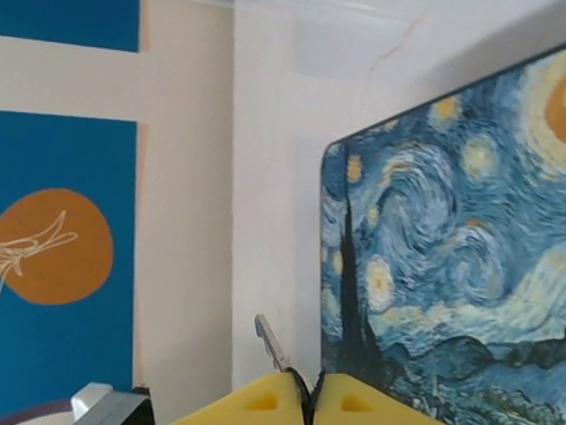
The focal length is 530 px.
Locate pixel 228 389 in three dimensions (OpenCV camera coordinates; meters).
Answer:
(-0.083, 0.269, 0.809)

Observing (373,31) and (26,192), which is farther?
(26,192)

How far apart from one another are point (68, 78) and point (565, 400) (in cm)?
80.0

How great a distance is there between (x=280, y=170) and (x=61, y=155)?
1.232 ft

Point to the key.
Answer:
[270, 344]

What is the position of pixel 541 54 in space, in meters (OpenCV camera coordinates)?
(0.070, -0.043, 0.140)

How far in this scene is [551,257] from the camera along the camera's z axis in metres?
0.14

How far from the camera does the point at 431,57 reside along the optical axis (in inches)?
12.36

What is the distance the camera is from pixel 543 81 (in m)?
0.14

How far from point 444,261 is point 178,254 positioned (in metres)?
0.67

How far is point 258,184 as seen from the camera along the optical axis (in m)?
0.65

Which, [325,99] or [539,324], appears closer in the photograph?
[539,324]

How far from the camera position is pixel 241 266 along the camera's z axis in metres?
0.71

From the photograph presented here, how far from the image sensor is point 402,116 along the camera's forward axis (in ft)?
0.67

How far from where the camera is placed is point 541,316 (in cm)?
13.7

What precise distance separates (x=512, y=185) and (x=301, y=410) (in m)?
0.10

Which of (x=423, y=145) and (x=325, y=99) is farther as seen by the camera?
(x=325, y=99)

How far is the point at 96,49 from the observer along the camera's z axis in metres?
0.81
